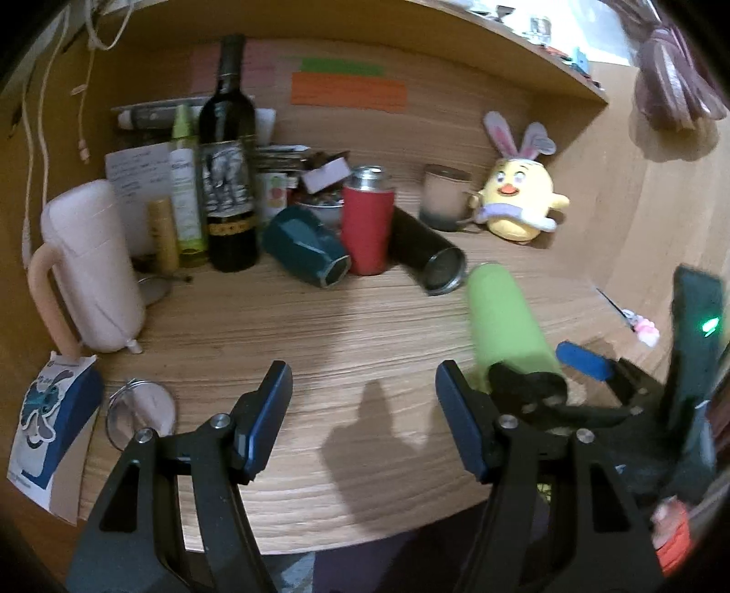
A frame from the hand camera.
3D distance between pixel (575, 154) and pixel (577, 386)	46.7 centimeters.
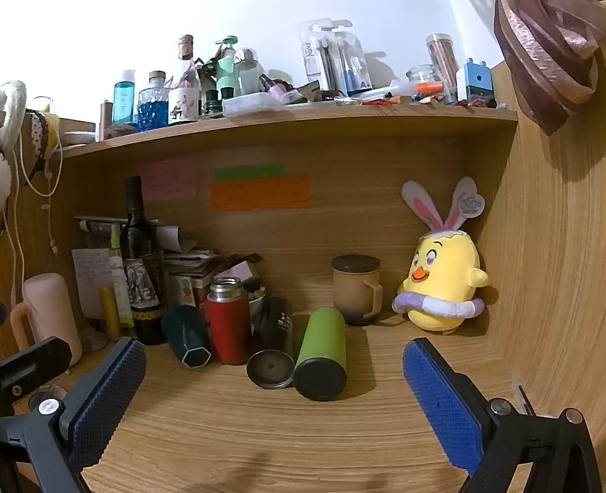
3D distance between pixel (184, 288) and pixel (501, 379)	55.5 centimeters.
